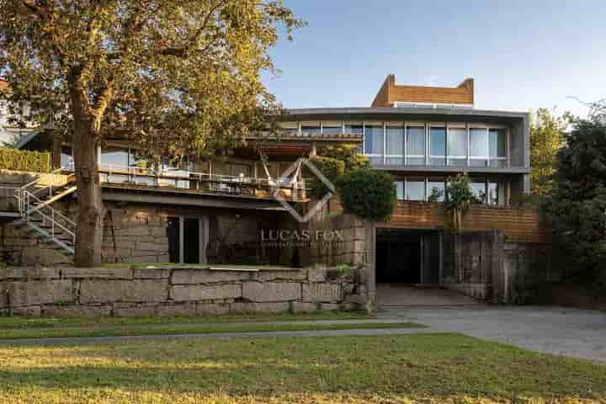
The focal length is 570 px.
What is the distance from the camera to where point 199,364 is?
675 centimetres

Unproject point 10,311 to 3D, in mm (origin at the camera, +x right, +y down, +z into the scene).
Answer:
(-5944, 2232, 11531)

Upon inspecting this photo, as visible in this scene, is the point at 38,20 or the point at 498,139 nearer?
the point at 38,20

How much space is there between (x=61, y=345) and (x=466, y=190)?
551 inches

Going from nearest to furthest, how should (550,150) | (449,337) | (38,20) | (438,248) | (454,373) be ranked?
(454,373) → (449,337) → (38,20) → (438,248) → (550,150)

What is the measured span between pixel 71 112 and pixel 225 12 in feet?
15.1

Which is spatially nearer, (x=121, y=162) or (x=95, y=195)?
(x=95, y=195)

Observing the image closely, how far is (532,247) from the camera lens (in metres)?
18.3

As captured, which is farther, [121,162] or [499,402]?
[121,162]

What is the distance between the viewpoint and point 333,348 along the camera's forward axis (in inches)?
324

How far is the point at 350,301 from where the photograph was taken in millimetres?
14242

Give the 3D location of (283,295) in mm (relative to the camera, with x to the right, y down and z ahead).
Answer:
(-470, 2228, 13469)

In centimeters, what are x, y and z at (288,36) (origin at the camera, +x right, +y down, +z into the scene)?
(-37, -413, 1418)

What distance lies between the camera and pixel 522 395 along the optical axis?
18.8ft

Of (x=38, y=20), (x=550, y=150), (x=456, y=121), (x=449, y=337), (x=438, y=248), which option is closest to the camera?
(x=449, y=337)

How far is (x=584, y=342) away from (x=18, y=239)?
48.3 feet

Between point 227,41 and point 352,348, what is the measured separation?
27.1 feet

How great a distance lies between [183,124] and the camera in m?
13.9

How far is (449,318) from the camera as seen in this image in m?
13.6

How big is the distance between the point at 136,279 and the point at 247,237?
974cm

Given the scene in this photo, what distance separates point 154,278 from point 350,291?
485 centimetres

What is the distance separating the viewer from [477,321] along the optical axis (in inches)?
512

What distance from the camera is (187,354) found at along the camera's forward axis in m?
7.44
